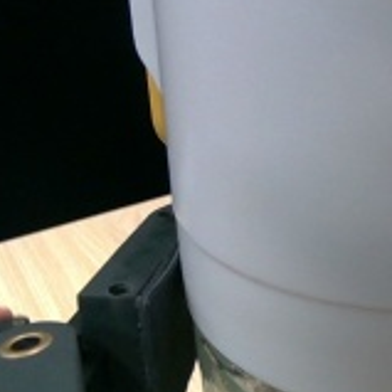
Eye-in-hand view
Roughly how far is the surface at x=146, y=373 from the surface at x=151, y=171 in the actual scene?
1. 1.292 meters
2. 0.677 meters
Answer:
1
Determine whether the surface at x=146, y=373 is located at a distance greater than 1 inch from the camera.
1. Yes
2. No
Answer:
1
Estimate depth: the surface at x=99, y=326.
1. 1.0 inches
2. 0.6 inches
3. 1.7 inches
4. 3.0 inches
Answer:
4
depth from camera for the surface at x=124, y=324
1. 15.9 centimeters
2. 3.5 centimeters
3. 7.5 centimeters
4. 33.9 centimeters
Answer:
3
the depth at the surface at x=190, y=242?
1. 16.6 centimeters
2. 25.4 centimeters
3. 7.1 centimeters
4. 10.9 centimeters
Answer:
3
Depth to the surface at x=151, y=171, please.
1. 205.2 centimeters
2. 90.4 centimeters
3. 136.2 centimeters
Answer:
3
